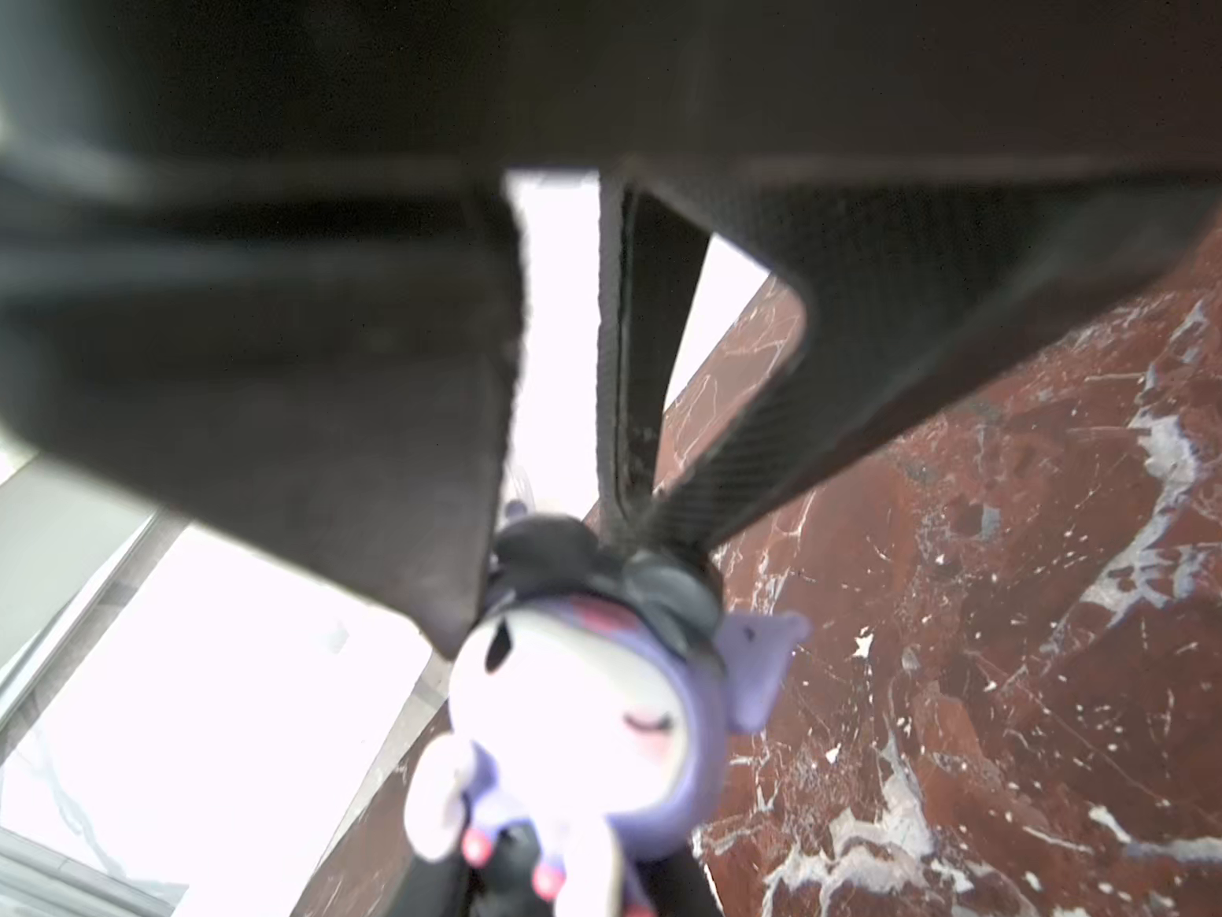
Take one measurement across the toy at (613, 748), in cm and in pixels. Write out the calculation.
Actual size ≈ 3.2 cm
Endpoints: (451, 677), (718, 795)
Apparent size = √((718 - 451)² + (795 - 677)²) = 292 px
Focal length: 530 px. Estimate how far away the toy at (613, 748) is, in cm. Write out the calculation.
Depth = focal length · actual size / apparent size = 530 · 3.2 / 292 = 5.8 cm
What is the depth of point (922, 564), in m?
0.26
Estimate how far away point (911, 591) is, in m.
0.25
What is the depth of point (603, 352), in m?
0.08
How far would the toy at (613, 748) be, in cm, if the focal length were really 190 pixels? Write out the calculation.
Depth = focal length · actual size / apparent size = 190 · 3.2 / 292 = 2.1 cm
